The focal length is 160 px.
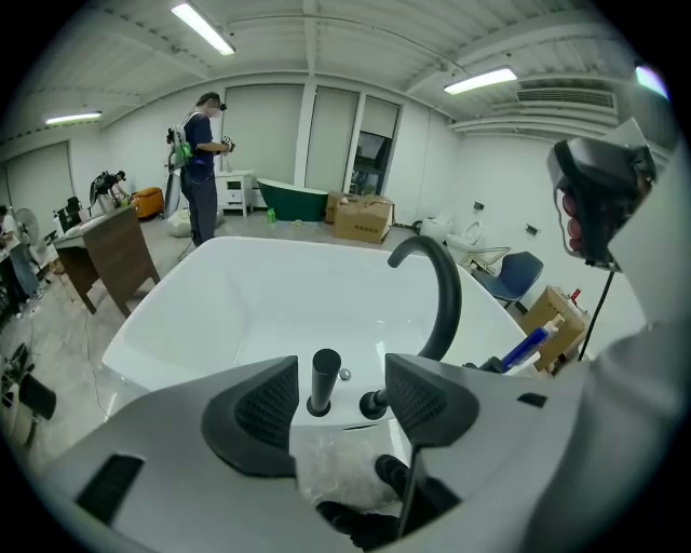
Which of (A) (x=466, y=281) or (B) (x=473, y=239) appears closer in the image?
(A) (x=466, y=281)

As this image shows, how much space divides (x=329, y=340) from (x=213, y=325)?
614 mm

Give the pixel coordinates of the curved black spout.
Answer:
(441,291)

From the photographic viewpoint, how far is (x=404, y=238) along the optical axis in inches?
119.44

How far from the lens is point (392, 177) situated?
3052 mm

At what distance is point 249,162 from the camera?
2.58 m

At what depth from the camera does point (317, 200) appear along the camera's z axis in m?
2.68

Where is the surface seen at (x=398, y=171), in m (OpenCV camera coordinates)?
(1.207, -2.252, 2.976)

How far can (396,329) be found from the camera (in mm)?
1042

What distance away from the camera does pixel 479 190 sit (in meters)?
2.35

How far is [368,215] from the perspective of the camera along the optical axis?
2222mm

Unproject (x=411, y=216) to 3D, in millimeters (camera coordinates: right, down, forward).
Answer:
(1669, -1453, 3564)

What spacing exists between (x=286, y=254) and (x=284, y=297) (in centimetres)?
24.5

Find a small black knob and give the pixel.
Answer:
(371,406)

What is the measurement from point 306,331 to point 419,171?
12.577 ft

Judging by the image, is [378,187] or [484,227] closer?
[484,227]

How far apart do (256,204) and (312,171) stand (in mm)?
1364

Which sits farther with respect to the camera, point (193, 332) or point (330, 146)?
point (330, 146)

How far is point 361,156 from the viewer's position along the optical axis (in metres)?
2.92
